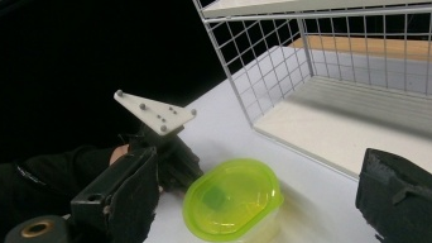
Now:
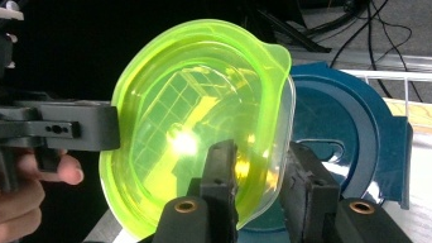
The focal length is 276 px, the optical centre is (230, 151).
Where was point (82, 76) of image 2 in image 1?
[160, 22]
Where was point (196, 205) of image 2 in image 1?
on the gripper
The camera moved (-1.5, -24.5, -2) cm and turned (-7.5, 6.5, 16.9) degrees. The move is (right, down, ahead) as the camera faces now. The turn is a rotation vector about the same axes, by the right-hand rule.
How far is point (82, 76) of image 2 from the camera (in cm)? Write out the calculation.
Same point in image 1: (160, 22)
Lens distortion: small
Without the rotation = (160, 22) rotated by (7.5, -6.5, -16.9) degrees = (75, 3)
Disparity in y = 3 - 76 = -73 px
Pixels from centre = 3 - 151 = -148 px
Depth = (focal length * move down - pixels from centre * move ahead) / disparity = (276 * (-24.5) - (-148) * (-2)) / (-73) = (-6762 - 296) / (-73) = -7058 / (-73) = 96.7 cm
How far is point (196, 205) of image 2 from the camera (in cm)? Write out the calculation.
Same point in image 1: it moves with the camera, so can't triangulate
Depth by eye: about 7.1 cm
